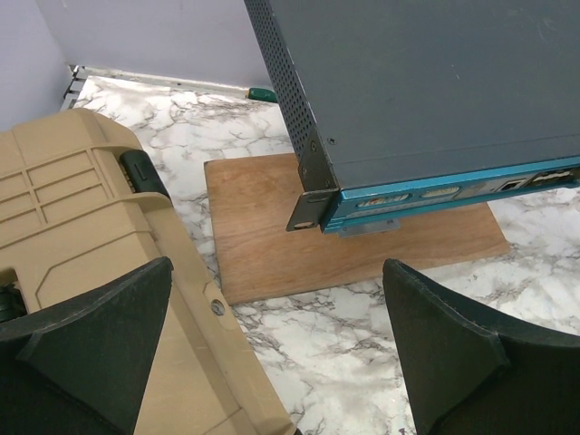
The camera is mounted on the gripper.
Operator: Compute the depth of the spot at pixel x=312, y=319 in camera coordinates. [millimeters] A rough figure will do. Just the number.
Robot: 467
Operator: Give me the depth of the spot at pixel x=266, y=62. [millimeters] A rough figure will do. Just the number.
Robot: 259
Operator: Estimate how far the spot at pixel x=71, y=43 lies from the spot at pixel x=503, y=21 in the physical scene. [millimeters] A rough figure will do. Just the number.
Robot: 628
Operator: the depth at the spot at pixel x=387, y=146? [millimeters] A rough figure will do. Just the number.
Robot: 193
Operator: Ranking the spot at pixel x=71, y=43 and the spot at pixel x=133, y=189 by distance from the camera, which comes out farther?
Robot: spot at pixel x=71, y=43
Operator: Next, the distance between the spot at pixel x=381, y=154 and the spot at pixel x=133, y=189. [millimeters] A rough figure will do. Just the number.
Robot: 208
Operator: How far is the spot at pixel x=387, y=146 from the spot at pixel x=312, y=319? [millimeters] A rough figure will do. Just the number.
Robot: 323
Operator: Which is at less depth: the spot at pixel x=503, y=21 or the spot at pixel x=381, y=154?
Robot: spot at pixel x=381, y=154
